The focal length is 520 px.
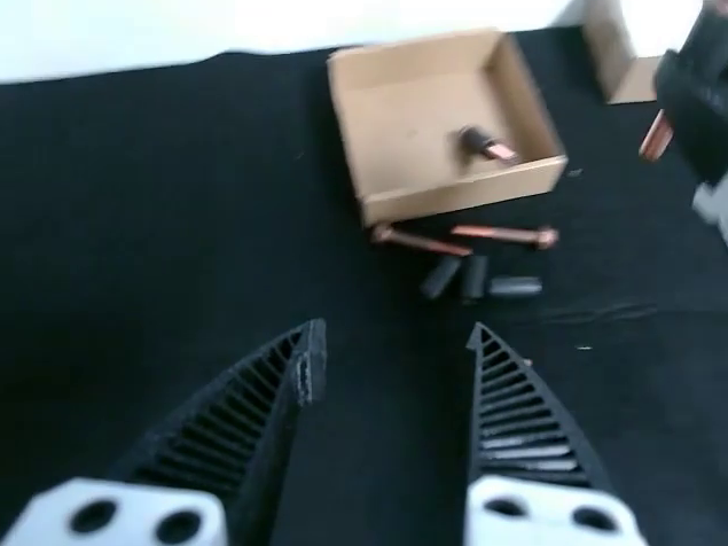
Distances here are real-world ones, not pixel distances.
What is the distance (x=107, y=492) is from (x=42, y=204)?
42.1cm

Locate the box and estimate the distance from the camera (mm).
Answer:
[444,112], 452 mm

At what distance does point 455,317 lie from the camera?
379 mm

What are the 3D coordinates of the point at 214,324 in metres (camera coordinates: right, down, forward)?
(-0.108, 0.037, 0.378)

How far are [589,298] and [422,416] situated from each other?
0.152m

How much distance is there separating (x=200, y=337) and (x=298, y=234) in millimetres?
108

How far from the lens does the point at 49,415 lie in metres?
0.350

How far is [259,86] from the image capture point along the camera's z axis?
472 millimetres

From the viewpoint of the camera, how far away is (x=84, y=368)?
364 mm

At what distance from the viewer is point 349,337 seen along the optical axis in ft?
1.225

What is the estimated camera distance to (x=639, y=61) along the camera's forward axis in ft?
1.366

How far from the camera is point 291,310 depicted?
15.04 inches

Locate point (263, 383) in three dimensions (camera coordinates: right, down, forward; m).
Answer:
(-0.021, 0.023, 0.107)

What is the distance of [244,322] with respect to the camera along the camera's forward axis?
378 millimetres
